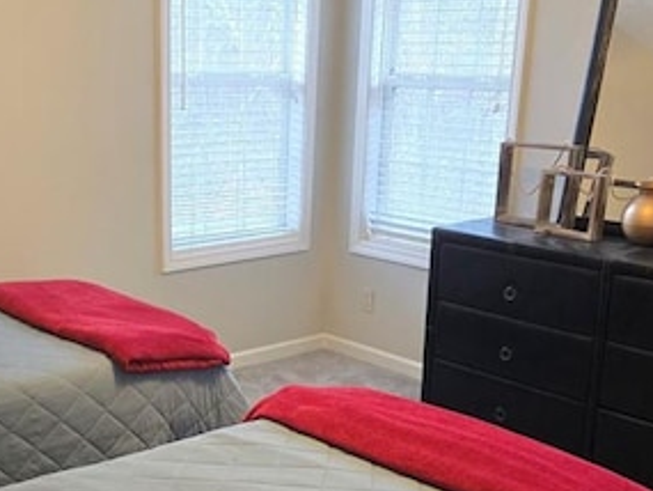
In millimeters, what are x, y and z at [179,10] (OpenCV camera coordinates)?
(-579, -911, 4094)

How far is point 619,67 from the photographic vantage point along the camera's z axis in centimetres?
374

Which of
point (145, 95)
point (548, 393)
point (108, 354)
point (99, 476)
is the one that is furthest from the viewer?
point (145, 95)

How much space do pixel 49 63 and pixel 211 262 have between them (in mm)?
1104

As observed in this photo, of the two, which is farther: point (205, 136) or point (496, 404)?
point (205, 136)

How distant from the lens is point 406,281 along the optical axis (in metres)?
4.58

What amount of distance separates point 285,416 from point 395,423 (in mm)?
277

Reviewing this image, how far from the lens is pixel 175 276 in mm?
4275

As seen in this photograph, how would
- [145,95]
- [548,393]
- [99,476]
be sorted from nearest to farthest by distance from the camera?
[99,476] < [548,393] < [145,95]

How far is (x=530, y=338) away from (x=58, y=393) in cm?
162

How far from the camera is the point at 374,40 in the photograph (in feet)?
15.0

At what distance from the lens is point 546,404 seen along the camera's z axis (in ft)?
11.3

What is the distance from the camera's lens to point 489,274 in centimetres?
357

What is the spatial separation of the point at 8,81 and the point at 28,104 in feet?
0.37

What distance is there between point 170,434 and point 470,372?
128cm

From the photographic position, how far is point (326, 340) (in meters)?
4.93

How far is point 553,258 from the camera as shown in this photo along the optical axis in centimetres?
338

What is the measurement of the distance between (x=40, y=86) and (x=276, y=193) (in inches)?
49.6

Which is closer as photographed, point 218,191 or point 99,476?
point 99,476

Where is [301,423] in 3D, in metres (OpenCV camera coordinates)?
(-0.06, 0.40, 2.31)

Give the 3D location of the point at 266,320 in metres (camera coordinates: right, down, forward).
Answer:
(-0.28, 0.34, 4.69)

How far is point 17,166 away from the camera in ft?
12.2
